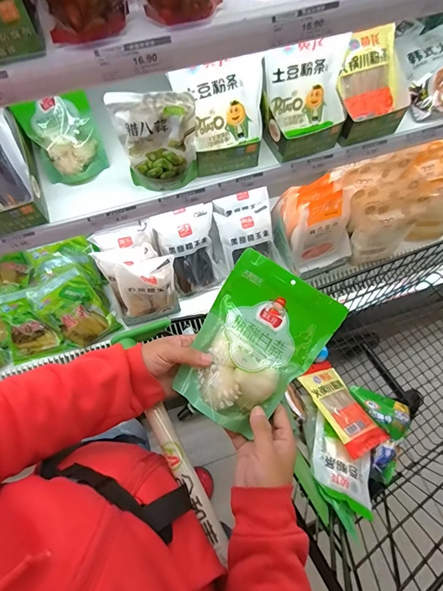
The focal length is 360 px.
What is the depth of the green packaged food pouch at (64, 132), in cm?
71.7
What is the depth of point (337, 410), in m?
0.892
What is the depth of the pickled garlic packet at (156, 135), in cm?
66.0
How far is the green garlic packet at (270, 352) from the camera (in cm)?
44.8
